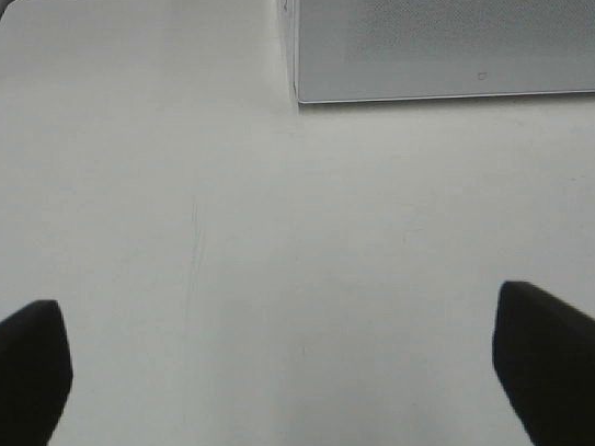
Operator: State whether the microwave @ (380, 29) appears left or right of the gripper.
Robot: Relative to the end effector, the microwave @ (380, 29) falls on the right.
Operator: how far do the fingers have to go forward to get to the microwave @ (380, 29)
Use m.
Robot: Along the gripper's pointing direction, the microwave @ (380, 29) lies ahead of the fingertips by 0.389 meters.
